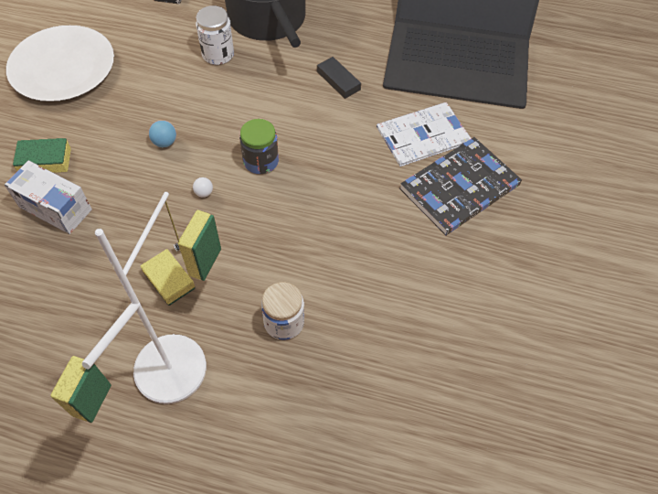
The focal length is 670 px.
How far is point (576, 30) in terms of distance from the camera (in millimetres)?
1652

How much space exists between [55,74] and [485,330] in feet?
3.661

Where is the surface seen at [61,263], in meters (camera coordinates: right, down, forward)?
(-0.517, 0.033, 1.291)

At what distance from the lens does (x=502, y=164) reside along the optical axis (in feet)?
4.625

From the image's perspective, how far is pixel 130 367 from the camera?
1.186 m

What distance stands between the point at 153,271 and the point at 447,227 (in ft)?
1.891

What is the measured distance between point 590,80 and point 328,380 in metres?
0.956

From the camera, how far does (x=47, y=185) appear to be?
129.0 cm

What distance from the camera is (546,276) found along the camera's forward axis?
4.248ft

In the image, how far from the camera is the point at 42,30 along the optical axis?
5.196 ft

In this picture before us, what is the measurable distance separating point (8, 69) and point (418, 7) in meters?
0.965

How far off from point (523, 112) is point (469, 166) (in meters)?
0.222

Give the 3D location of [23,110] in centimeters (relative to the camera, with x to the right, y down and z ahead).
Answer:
(-68.1, -30.4, 148.8)

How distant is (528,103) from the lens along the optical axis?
1525 millimetres

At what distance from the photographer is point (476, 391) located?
3.855ft

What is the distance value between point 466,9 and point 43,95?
100.0 centimetres

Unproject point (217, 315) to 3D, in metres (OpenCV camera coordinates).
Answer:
(-0.208, 0.127, 1.241)

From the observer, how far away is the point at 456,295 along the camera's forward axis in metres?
1.270
